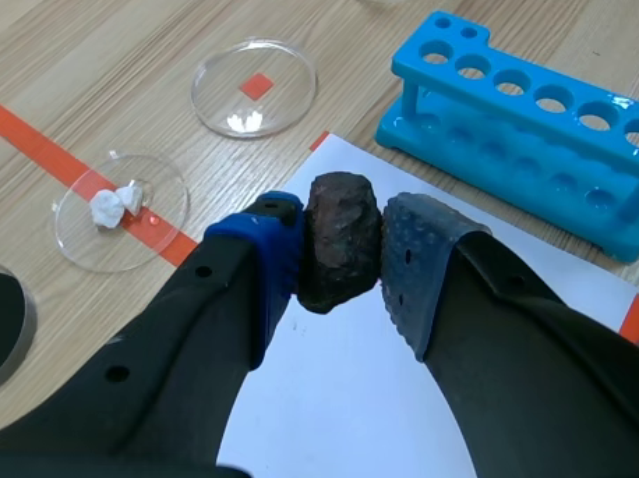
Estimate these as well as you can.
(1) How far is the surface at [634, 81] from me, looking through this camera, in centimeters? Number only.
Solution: 37.4
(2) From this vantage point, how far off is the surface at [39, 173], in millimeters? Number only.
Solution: 376
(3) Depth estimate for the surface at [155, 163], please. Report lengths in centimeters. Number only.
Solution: 37.1
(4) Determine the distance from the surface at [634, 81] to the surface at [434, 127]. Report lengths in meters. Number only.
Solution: 0.144
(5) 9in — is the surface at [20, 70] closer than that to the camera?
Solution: no
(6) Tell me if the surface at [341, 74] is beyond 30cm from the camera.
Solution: yes
